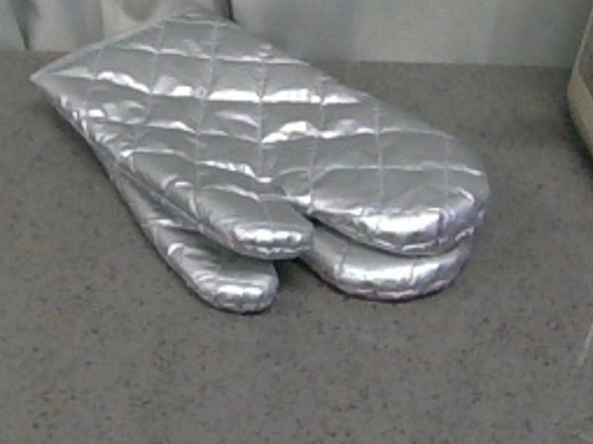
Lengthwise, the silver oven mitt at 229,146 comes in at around 10.9 inches.
